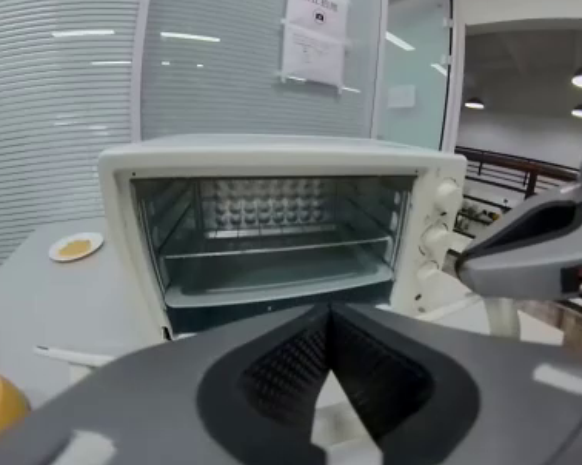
i need the depth for the surface at (225, 45)
A) 37 centimeters
B) 65 centimeters
Answer: B) 65 centimeters
Please tell me whether the surface at (364, 160) or the surface at (448, 93) is farther from the camera.
A) the surface at (364, 160)
B) the surface at (448, 93)
Answer: B) the surface at (448, 93)
Straight-line distance, the surface at (225, 45) to the surface at (242, 127)?
A) 44 centimeters
B) 63 centimeters
C) 90 centimeters
D) 31 centimeters
Answer: D) 31 centimeters
Work out how far the surface at (391, 77) is from the surface at (468, 270).
A) 262 centimeters
B) 92 centimeters
C) 156 centimeters
Answer: C) 156 centimeters
